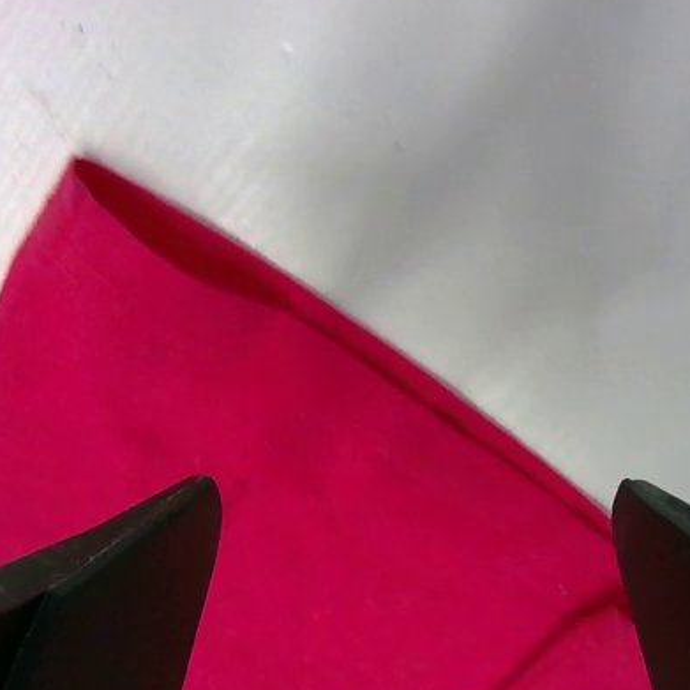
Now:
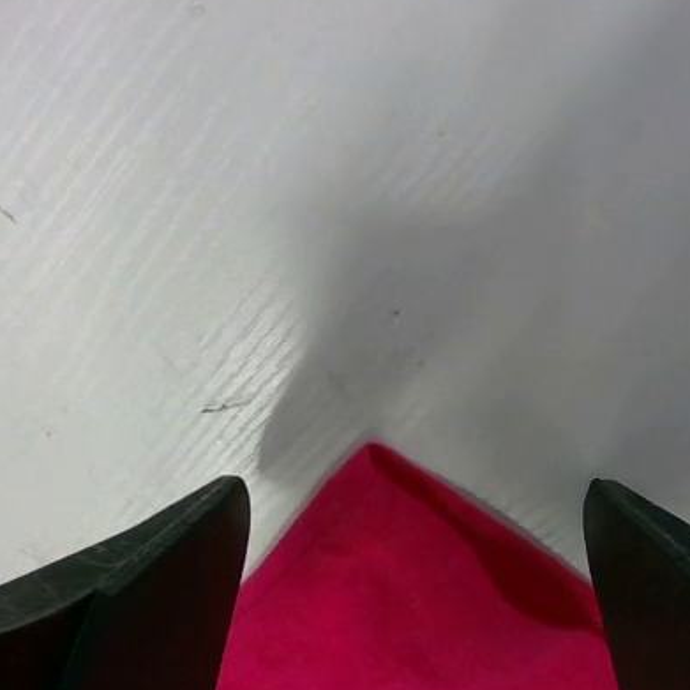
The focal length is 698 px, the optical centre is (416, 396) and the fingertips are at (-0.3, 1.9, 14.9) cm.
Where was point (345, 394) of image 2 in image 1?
[49, 110]
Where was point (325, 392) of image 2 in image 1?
[32, 110]
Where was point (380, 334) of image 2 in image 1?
[70, 48]
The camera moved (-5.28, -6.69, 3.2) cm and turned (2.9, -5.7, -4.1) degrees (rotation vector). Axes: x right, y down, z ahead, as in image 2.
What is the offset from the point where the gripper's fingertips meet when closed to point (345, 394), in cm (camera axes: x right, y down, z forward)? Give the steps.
Match in image 1: (49, 110)
Lens distortion: small
Corrected for the turn = (49, 110) rotated by (-2.9, 5.7, 4.1) degrees = (158, 140)
Parallax in y = 140 - 394 = -254 px
Pixels from centre = 140 - 396 = -256 px
Depth = (focal length * move down - pixels from centre * move ahead) / parallax = (698 * (-6.69) - (-256) * 3.2) / (-254) = (-4669.62 - (-819.2)) / (-254) = -3850.42 / (-254) = 15.2 cm
Right of the camera = (x - centre x) * depth / focal length = (345 - 416) * 15.2 / 698 = -1.5 cm
Down from the camera = (y - centre y) * depth / focal length = (394 - 396) * 15.2 / 698 = 0.0 cm
Offset = (right, down, depth) - fingertips = (-1.5, 0.0, 15.2) - (-0.3, 1.9, 14.9) = (-1.2, -1.9, 0.3) cm
Between the fingers? no
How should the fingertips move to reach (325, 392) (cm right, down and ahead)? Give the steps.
Match in image 1: (32, 110)
Lens distortion: small
Corrected for the turn = (32, 110) rotated by (-2.9, 5.7, 4.1) degrees = (143, 140)
Parallax in y = 140 - 392 = -252 px
Pixels from centre = 140 - 396 = -256 px
Depth = (focal length * move down - pixels from centre * move ahead) / parallax = (698 * (-6.69) - (-256) * 3.2) / (-252) = (-4669.62 - (-819.2)) / (-252) = -3850.42 / (-252) = 15.3 cm
Right of the camera = (x - centre x) * depth / focal length = (325 - 416) * 15.3 / 698 = -2.0 cm
Down from the camera = (y - centre y) * depth / focal length = (392 - 396) * 15.3 / 698 = -0.1 cm
Offset = (right, down, depth) - fingertips = (-2.0, -0.1, 15.3) - (-0.3, 1.9, 14.9) = (-1.7, -2.0, 0.4) cm
Between the fingers? no
